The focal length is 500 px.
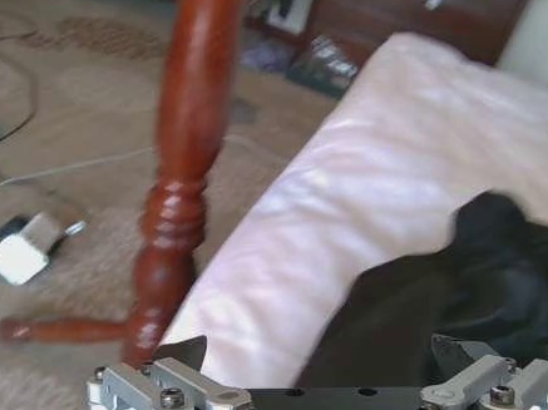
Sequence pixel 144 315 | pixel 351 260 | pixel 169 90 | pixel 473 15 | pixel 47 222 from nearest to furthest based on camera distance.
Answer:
pixel 351 260 < pixel 169 90 < pixel 144 315 < pixel 47 222 < pixel 473 15

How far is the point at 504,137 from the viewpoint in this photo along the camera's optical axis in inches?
39.32

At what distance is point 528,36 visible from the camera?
3.142m

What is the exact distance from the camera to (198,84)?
24.61 inches

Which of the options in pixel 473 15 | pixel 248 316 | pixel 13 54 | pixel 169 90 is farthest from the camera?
pixel 473 15

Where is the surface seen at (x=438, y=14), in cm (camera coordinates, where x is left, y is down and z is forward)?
(-93.3, -107.8, 281.5)

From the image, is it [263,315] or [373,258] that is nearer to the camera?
[263,315]

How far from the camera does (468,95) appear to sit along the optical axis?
120.8 centimetres

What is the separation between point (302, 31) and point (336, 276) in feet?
9.482

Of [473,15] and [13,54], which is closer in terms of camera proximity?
[13,54]

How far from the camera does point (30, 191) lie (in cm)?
146.3

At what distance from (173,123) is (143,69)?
1.944 m

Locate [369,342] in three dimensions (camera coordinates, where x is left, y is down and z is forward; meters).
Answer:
(-0.064, 0.093, 0.326)

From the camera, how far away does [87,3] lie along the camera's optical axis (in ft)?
10.059

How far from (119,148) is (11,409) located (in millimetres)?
1050

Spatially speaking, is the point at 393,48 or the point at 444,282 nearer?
the point at 444,282

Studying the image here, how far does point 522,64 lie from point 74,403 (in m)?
3.304

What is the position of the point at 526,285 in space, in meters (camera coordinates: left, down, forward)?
(-0.207, 0.066, 0.393)

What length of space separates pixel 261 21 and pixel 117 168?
1975mm

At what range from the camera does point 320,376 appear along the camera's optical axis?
30.2 centimetres

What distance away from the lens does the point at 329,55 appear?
9.957 ft

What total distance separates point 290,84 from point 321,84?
0.607ft

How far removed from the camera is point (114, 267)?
1.291 metres
